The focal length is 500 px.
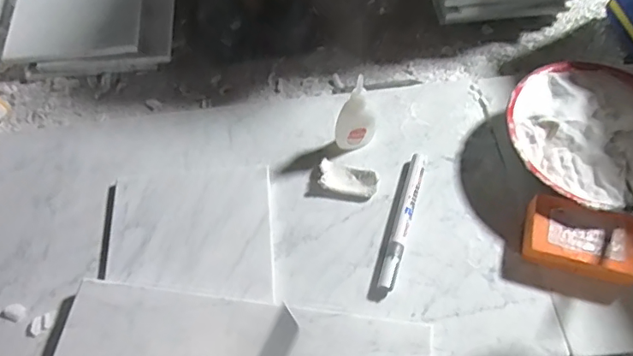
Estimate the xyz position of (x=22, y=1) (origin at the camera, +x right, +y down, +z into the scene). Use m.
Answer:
(-0.362, -0.218, 0.620)

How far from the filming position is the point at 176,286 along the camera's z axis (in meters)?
0.442

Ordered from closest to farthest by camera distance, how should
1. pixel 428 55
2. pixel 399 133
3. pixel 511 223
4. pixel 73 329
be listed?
pixel 73 329, pixel 511 223, pixel 399 133, pixel 428 55

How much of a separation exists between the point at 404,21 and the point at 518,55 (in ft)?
0.474

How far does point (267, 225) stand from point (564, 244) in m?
0.267

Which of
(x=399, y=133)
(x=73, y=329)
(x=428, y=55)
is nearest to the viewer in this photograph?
(x=73, y=329)

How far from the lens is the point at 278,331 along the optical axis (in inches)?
13.28

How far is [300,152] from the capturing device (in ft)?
1.730

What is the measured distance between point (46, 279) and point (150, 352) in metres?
0.138

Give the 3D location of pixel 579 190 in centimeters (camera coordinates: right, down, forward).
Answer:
(24.0, 1.1, 45.8)

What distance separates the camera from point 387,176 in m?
0.511

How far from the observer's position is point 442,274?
0.455 meters

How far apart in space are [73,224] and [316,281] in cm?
24.5

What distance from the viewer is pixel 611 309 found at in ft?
1.451

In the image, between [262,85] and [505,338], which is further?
[262,85]

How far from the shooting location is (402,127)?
1.777ft

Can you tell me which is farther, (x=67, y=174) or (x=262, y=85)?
(x=262, y=85)

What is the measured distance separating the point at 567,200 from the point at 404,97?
0.202 m

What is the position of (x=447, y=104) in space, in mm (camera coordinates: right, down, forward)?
(145, -81, 555)

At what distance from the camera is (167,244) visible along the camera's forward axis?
46.6 cm

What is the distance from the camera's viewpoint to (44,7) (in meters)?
0.615

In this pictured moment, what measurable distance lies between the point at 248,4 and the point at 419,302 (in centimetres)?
42.7

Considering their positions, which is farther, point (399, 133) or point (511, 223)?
point (399, 133)
